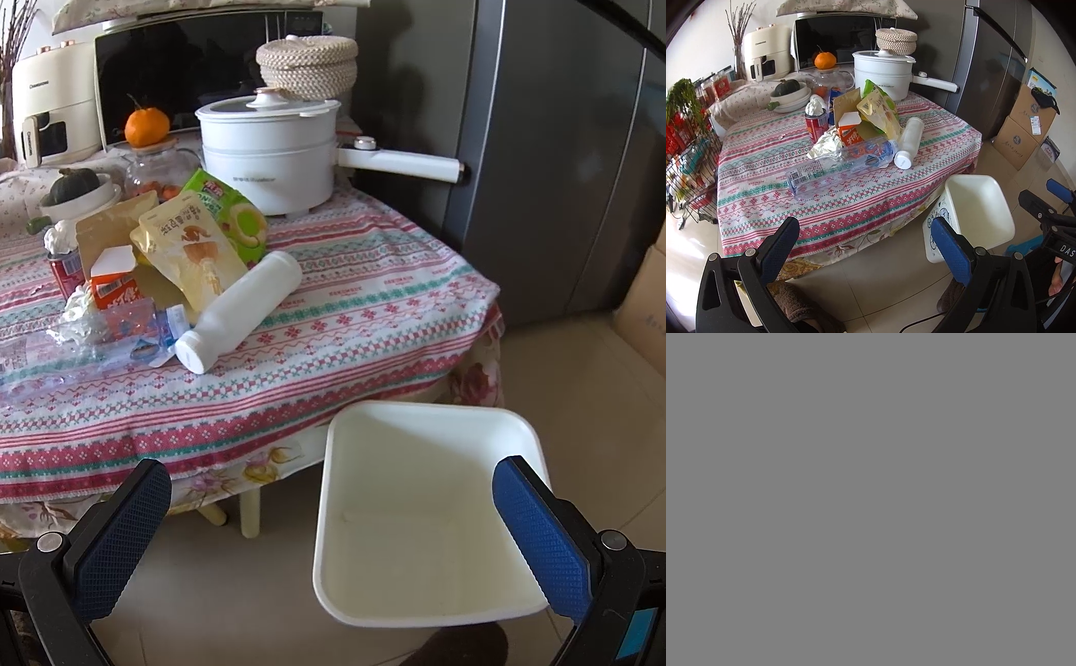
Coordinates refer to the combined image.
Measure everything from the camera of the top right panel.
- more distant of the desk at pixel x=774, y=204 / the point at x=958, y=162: point at x=958, y=162
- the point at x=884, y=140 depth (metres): 0.300
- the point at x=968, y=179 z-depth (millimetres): 387
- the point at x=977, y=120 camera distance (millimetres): 683
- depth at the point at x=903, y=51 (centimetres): 44.2
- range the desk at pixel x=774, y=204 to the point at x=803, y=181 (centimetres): 9.0
